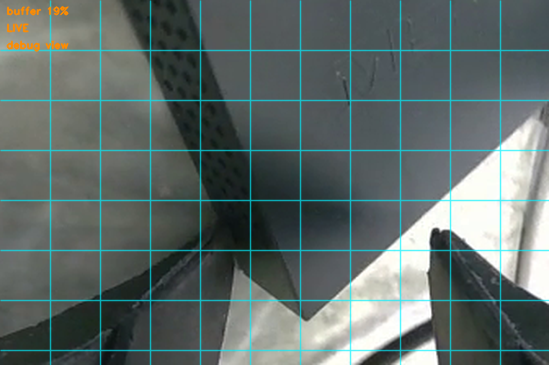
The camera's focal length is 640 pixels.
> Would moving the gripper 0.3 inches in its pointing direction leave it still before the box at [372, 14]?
Yes.
